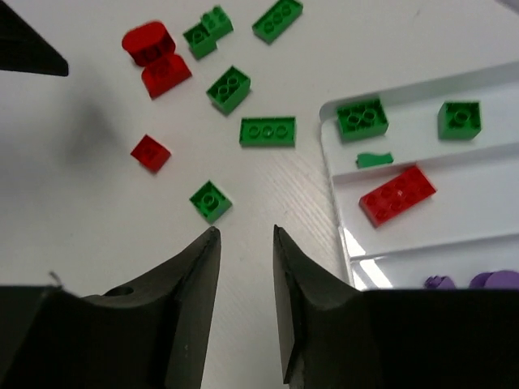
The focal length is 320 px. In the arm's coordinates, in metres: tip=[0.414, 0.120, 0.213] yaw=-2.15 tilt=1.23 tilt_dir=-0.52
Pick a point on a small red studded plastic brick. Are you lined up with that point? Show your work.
Small red studded plastic brick: at (408, 190)
Spot straight below the gripper: (283, 276)
Error right in the picture ≈ 0.123 m
Error up in the picture ≈ 0.075 m
Picture right, in the arm's axes = (cos(yaw), sin(yaw)) = (cos(-2.15), sin(-2.15)) = (-0.547, -0.837)
Picture up, in the arm's axes = (-sin(yaw), cos(yaw)) = (0.837, -0.547)
Move = error right × picture right + error up × picture up = 0.123 × (-0.547, -0.837) + 0.075 × (0.837, -0.547) = (-0.005, -0.144) m
Target = tip + move = (0.414, 0.120) + (-0.005, -0.144) = (0.409, -0.024) m
Length of the move = √((-0.005)² + (-0.144)²) = 0.144 m
Lined up (within 0.02 m)? 0.144 ≥ 0.02, so no
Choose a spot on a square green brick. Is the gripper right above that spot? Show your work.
Square green brick: at (209, 202)
Spot straight below the gripper: (283, 276)
Error right in the picture ≈ -0.080 m
Error up in the picture ≈ 0.078 m
Picture right, in the arm's axes = (cos(yaw), sin(yaw)) = (cos(-2.15), sin(-2.15)) = (-0.547, -0.837)
Picture up, in the arm's axes = (-sin(yaw), cos(yaw)) = (0.837, -0.547)
Move = error right × picture right + error up × picture up = -0.080 × (-0.547, -0.837) + 0.078 × (0.837, -0.547) = (0.109, 0.024) m
Target = tip + move = (0.414, 0.120) + (0.109, 0.024) = (0.523, 0.144) m
Length of the move = √(0.109² + 0.024²) = 0.112 m
Lined up (within 0.02 m)? 0.112 ≥ 0.02, so no
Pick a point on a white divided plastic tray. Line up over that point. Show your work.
White divided plastic tray: at (460, 234)
Spot straight below the gripper: (283, 276)
Error right in the picture ≈ 0.171 m
Error up in the picture ≈ 0.035 m
Picture right, in the arm's axes = (cos(yaw), sin(yaw)) = (cos(-2.15), sin(-2.15)) = (-0.547, -0.837)
Picture up, in the arm's axes = (-sin(yaw), cos(yaw)) = (0.837, -0.547)
Move = error right × picture right + error up × picture up = 0.171 × (-0.547, -0.837) + 0.035 × (0.837, -0.547) = (-0.064, -0.162) m
Target = tip + move = (0.414, 0.120) + (-0.064, -0.162) = (0.350, -0.042) m
Length of the move = √((-0.064)² + (-0.162)²) = 0.174 m
Already lined up (within 0.02 m)? 0.174 ≥ 0.02, so no
